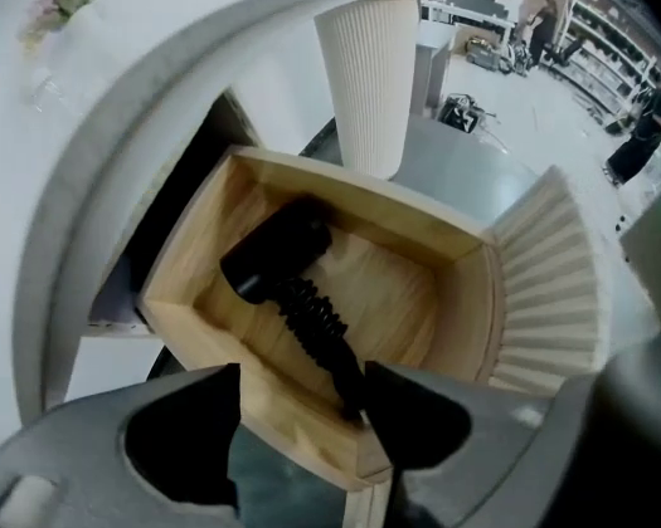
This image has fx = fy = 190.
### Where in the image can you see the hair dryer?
x=286, y=268

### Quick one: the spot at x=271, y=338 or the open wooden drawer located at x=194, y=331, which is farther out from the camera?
the spot at x=271, y=338

